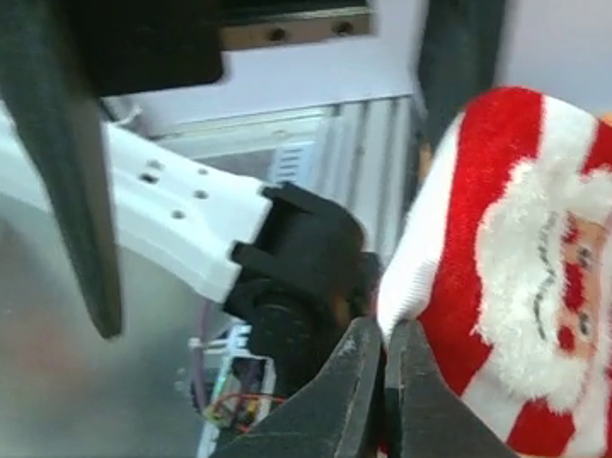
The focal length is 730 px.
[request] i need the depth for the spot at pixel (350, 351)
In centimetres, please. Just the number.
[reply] 12.1
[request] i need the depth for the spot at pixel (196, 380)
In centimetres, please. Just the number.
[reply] 55.8
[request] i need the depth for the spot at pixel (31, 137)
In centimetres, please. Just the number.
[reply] 16.5
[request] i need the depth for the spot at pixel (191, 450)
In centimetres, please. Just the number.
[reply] 52.4
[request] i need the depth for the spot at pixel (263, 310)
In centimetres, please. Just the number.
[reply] 42.1
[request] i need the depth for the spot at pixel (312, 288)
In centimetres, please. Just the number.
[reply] 41.3
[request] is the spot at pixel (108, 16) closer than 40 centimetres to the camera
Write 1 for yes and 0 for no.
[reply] 1
